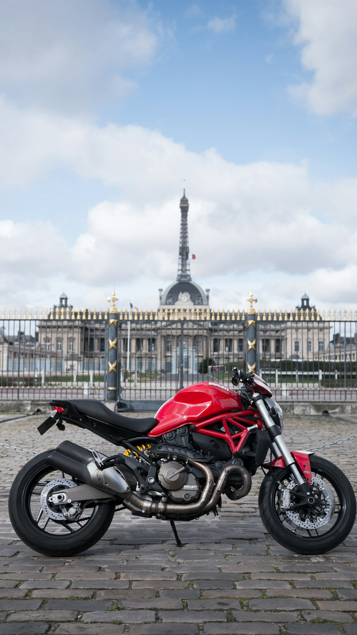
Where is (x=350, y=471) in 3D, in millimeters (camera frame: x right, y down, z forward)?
(2058, 1842, 6914)

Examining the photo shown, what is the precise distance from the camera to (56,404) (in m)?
3.85

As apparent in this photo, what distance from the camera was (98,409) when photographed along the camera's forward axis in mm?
3877

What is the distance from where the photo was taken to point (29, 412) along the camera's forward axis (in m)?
15.8

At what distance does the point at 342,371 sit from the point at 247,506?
1816 cm

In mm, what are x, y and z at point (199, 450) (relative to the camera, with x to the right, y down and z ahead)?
(136, 880, 3846)

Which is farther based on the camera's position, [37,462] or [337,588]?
[37,462]

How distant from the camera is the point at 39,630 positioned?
107 inches

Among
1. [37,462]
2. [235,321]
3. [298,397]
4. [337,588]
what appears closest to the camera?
[337,588]

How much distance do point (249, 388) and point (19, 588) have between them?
185 centimetres

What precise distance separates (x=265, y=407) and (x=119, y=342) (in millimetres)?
12382

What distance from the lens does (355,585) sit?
3.31 m

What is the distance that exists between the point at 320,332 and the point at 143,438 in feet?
46.2

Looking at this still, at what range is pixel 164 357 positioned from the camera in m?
21.5

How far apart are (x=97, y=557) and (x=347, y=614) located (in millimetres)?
1683

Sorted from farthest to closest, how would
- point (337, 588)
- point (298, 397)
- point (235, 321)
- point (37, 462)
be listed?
1. point (298, 397)
2. point (235, 321)
3. point (37, 462)
4. point (337, 588)

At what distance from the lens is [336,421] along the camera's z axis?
1405 cm

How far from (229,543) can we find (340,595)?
46.5 inches

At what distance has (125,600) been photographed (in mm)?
3074

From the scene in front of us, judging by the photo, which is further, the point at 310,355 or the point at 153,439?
the point at 310,355

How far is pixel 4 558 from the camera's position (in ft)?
12.6

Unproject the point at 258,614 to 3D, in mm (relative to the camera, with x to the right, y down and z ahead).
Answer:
(401, 1490, 2906)
